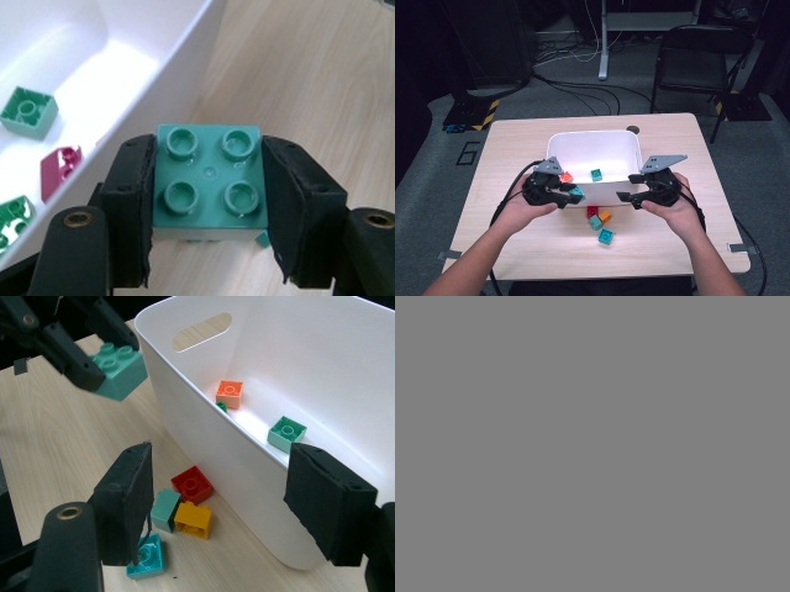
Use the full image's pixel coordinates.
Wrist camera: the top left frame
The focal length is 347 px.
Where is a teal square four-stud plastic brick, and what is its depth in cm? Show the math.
Position in the image: (209, 185)
Endpoints: (211, 125), (211, 239)
Size in pixels = 239 − 125 = 114 px
True size ≈ 3.6 cm
Depth = focal length × true size ÷ size in pixels = 347 × 3.6 ÷ 114 = 11.0 cm
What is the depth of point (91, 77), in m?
0.313
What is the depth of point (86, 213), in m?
0.072
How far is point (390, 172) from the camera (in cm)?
30.5
